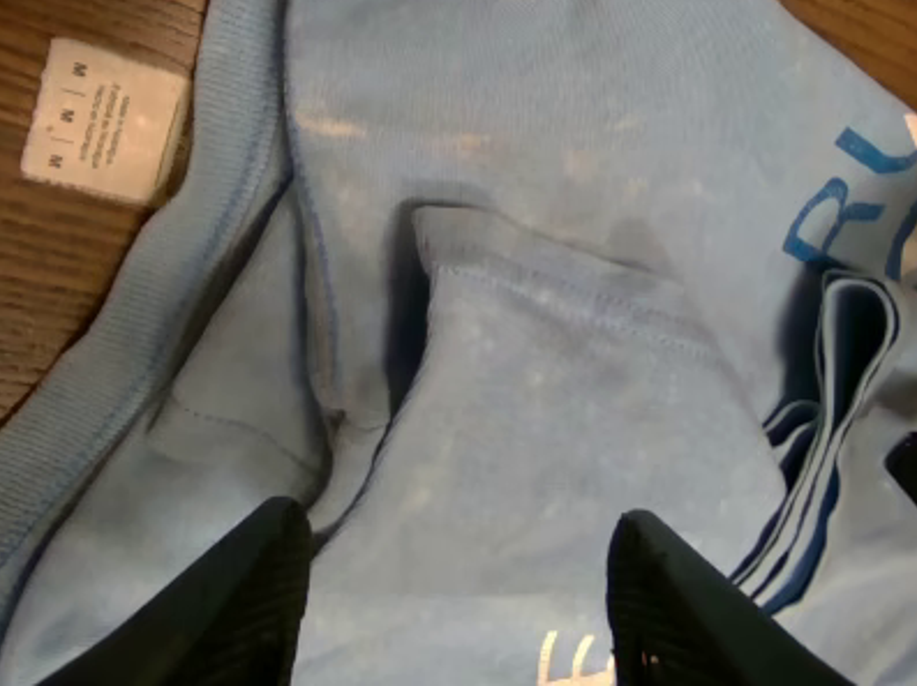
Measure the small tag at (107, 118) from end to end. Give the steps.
Actual size ~ 2.6 cm
Edges: (90, 190), (123, 58)
Apparent size = sqrt((123 - 90)**2 + (190 - 58)**2) = 136 px
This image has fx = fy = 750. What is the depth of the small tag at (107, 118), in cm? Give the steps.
Depth = focal length * actual size / apparent size = 750 * 2.6 / 136 = 14.3 cm
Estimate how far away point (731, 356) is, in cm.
21.5
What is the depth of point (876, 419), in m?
0.23
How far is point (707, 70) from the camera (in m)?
0.19
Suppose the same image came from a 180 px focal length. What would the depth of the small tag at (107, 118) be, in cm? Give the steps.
Depth = focal length * actual size / apparent size = 180 * 2.6 / 136 = 3.4 cm
